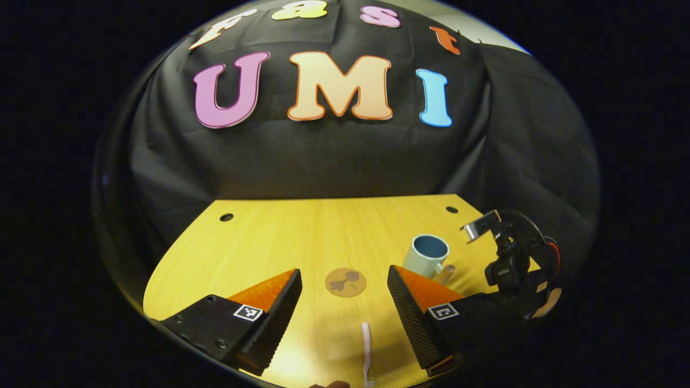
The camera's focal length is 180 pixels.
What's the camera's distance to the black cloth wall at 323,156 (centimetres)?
About 59.4 cm
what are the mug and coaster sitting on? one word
Table
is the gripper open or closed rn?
The gripper is open.
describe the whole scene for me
A fisheye view of a light wood-look table with a pale mug, a round brown coaster and a thin whitish stick-like object on it. Black gripper jaws with orange inner parts and square markers come in from the bottom, and a black mechanical device sits on the right. Behind the table is black cloth with colorful letters spelling "Fast UMI".
